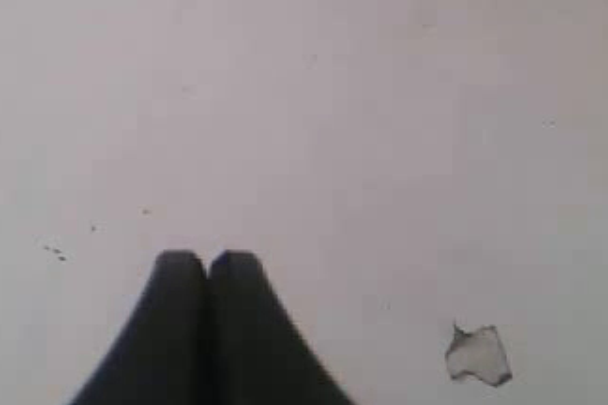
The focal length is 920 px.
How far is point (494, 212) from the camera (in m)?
0.335
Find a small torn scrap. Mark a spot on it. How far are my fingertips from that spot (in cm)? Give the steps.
Where the fingertips would meet: pixel (206, 318), depth ~ 12.0 cm
Small torn scrap: pixel (473, 353), depth ~ 28.8 cm
Forward = object depth - fingertip depth = 28.8 - 12.0 = 16.8 cm
Right of the fingertips ~ 8.5 cm
Down from the fingertips ~ 5.5 cm
Total distance = sqrt(forward**2 + right**2 + down**2) = sqrt(16.8**2 + 8.5**2 + 5.5**2) = 19.6 cm
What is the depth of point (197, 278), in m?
0.107
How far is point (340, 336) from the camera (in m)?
0.288
